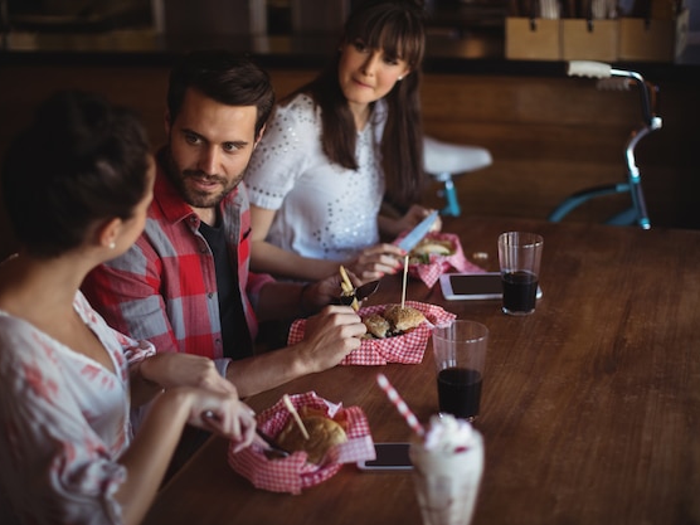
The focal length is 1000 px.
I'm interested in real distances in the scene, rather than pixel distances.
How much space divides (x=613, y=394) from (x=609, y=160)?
2.32 meters

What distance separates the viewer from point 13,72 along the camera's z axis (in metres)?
4.70

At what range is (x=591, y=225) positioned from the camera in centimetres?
273

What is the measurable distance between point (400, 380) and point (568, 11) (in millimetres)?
2415

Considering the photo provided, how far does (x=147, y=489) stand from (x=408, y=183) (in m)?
1.68

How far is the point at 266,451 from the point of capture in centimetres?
148

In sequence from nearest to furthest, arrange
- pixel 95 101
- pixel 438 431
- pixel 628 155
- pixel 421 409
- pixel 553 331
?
pixel 438 431 → pixel 95 101 → pixel 421 409 → pixel 553 331 → pixel 628 155

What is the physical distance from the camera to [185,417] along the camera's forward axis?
1.37 metres

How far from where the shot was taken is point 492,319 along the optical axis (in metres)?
2.06

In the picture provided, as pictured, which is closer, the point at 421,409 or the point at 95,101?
the point at 95,101

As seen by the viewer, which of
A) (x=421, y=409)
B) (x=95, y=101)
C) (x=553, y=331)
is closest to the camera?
(x=95, y=101)

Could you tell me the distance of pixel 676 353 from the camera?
1.89 meters

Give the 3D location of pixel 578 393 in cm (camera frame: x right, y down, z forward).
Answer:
(40, 23, 172)

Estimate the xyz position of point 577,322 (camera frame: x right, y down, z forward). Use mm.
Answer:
(469, 125, 2054)

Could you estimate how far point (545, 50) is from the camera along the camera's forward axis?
3.79 meters

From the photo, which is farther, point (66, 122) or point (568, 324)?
point (568, 324)

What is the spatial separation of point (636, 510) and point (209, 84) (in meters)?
1.16

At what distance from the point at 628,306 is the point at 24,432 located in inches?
52.6

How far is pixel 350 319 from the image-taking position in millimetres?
1810

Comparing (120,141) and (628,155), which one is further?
(628,155)

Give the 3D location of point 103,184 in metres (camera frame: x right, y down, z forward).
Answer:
(-0.33, -0.10, 1.32)

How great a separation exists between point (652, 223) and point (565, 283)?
1757 millimetres

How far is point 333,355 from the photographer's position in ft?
5.80
